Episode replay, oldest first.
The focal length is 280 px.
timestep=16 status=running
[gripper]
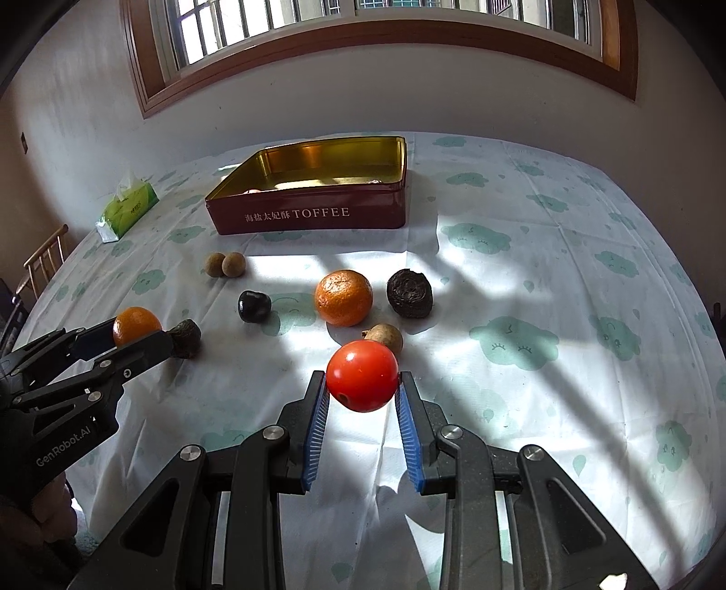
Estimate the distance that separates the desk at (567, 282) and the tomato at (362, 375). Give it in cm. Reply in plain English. Straight line: 22.5 centimeters.
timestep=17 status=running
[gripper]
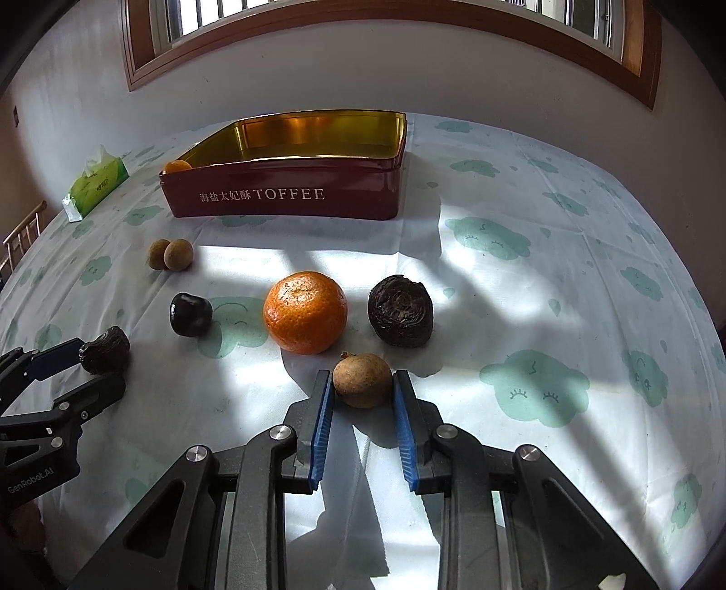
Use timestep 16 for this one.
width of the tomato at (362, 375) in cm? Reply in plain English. About 2.9 centimeters across.
